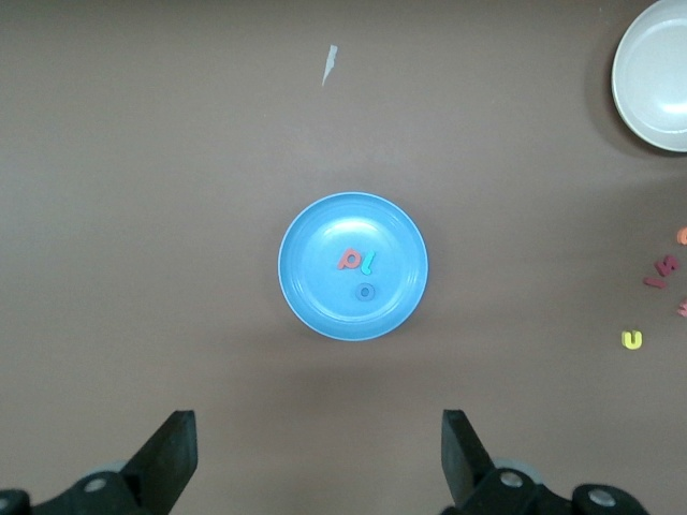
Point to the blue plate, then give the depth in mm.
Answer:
(317,295), 568 mm

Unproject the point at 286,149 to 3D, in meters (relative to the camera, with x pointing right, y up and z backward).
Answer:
(-0.082, 0.152, -0.562)

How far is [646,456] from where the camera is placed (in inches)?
23.20

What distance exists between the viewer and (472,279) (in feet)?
1.881

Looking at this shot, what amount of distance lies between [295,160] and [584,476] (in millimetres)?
607

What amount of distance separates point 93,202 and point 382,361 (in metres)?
0.456

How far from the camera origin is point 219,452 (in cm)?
59.3

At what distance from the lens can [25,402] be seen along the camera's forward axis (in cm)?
59.0

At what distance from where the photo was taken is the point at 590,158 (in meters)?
0.560

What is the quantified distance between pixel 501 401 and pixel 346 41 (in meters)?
0.539

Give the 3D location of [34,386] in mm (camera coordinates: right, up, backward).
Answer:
(-445, -178, -588)

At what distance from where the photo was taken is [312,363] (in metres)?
0.583

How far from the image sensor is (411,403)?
586 mm

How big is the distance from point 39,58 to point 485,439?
80.7cm

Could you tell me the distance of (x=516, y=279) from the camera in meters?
0.573

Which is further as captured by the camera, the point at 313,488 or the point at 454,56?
the point at 313,488
